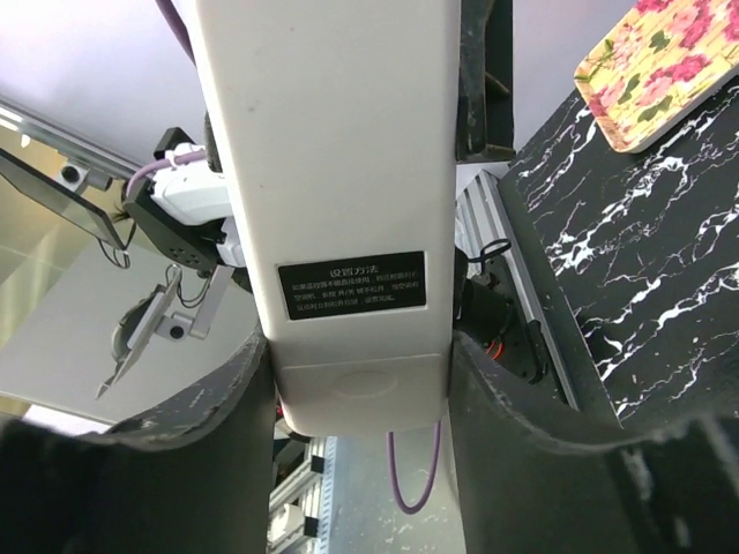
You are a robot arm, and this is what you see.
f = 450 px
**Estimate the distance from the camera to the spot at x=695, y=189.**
roughly 38.7 cm

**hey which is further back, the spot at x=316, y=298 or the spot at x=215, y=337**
the spot at x=215, y=337

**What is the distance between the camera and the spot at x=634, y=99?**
roughly 49.2 cm

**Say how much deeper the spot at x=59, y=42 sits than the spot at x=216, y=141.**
roughly 52.9 cm

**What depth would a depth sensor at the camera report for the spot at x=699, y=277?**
roughly 35.2 cm

